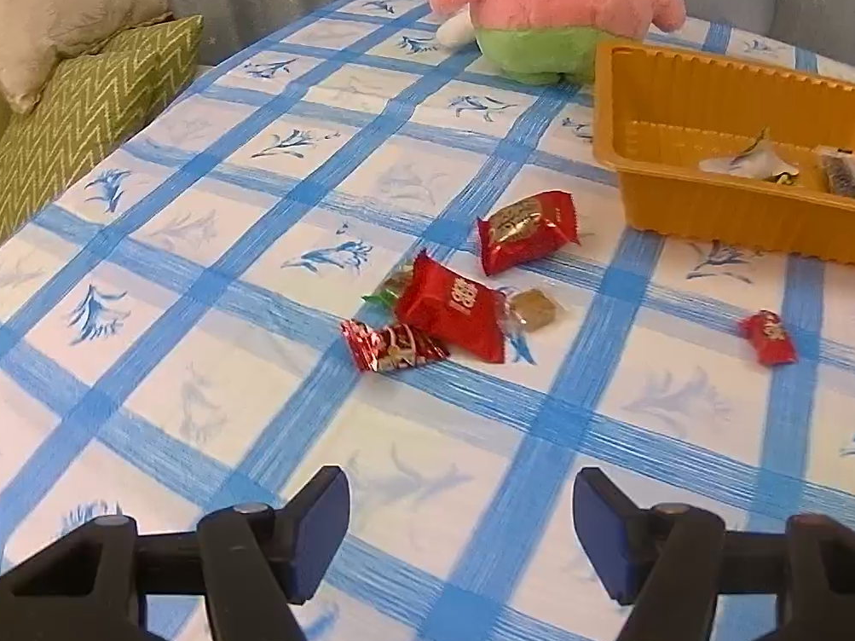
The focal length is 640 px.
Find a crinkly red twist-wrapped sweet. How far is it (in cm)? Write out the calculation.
Pixel: (457, 310)
Edge pixels: (408, 285), (499, 326)
Span in pixels = sqrt((499 - 408)**2 + (326 - 285)**2) = 100 px
Physical span ~ 5.5 cm
Depth = focal length * physical span / span in pixels = 640 * 5.5 / 100 = 35.2 cm
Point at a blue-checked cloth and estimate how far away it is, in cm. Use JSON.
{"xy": [144, 356], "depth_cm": 35.2}
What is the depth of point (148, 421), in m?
0.319
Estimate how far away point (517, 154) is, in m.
0.486
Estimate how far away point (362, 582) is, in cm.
26.1
